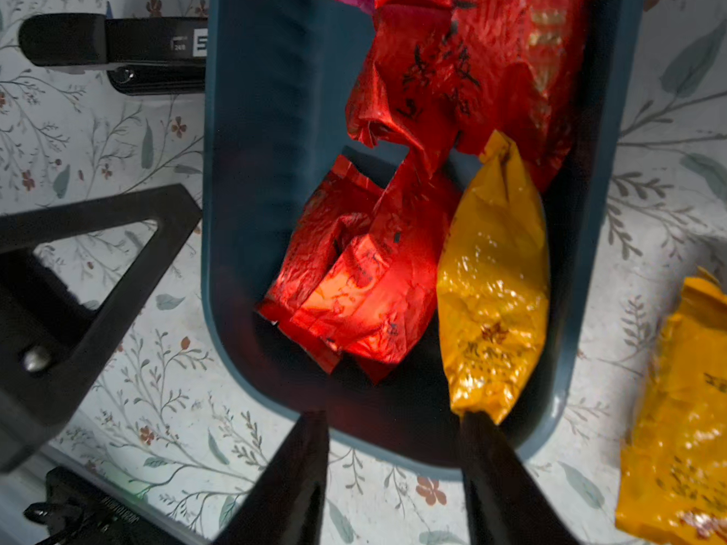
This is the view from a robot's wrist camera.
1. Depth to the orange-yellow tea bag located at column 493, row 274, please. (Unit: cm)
The orange-yellow tea bag located at column 493, row 274 sits 13.9 cm from the camera.
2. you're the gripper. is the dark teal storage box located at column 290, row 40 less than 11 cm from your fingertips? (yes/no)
no
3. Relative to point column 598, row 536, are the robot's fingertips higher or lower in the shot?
The robot's fingertips are higher in the shot.
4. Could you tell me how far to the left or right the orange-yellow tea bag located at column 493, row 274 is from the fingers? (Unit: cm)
Centering the tool tip on the orange-yellow tea bag located at column 493, row 274 calls for a sideways translation of 3.4 cm to the right.
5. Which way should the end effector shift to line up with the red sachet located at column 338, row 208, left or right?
To line up with the red sachet located at column 338, row 208, the gripper must shift left.
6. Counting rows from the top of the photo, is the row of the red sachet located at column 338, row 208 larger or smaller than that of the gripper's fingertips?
The row number is smaller for the red sachet located at column 338, row 208.
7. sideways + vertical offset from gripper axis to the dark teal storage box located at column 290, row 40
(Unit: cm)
The alignment correction needed for the dark teal storage box located at column 290, row 40 in gripper coordinates is 6.0 cm to the left and 7.9 cm up.
